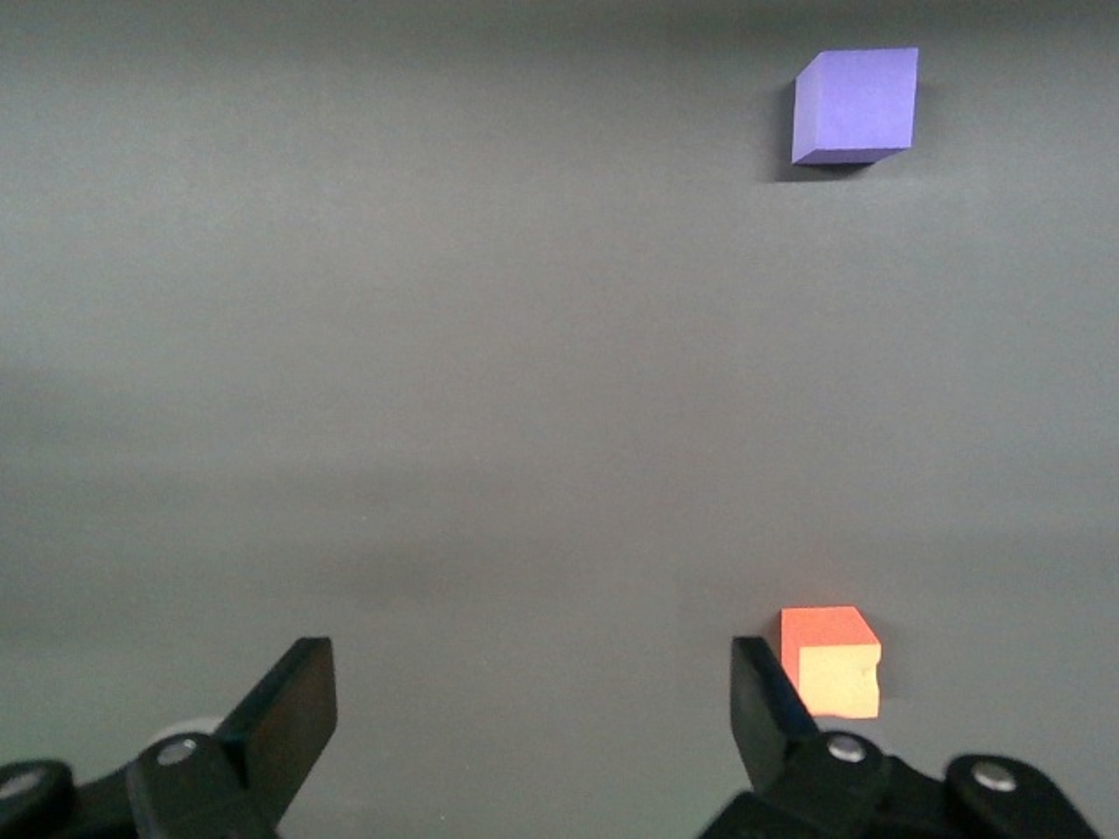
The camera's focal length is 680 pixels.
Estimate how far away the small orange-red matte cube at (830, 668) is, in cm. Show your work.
Real size ~ 8.4 cm
Edge pixels: (830, 607), (830, 717)
Size in the image = 717 - 607 = 110 px
Depth = focal length * real size / size in the image = 680 * 8.4 / 110 = 51.9 cm
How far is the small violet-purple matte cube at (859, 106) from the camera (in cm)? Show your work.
Real size ~ 7.6 cm
Edge pixels: (794, 106), (915, 106)
Size in the image = 915 - 794 = 121 px
Depth = focal length * real size / size in the image = 680 * 7.6 / 121 = 42.7 cm
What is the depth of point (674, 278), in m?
0.517
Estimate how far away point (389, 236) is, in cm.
52.6
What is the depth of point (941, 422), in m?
0.525
